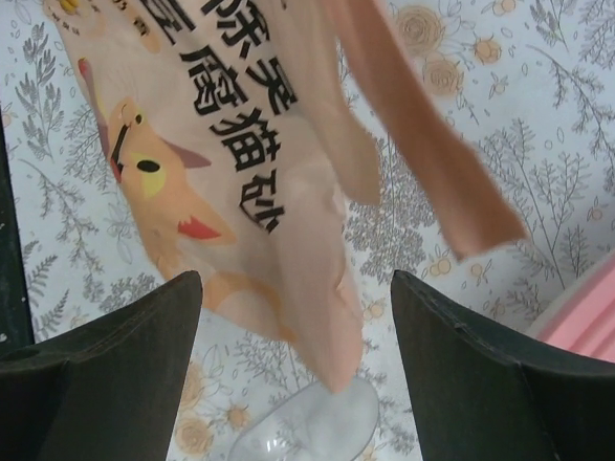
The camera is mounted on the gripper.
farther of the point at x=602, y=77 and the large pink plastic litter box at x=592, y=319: the point at x=602, y=77
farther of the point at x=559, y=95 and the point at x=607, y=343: the point at x=559, y=95
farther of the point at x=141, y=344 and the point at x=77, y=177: the point at x=77, y=177
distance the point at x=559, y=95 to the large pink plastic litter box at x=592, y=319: 174 millimeters
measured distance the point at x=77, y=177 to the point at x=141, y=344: 275 millimeters
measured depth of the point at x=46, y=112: 322 millimeters
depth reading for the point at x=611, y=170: 305 millimeters
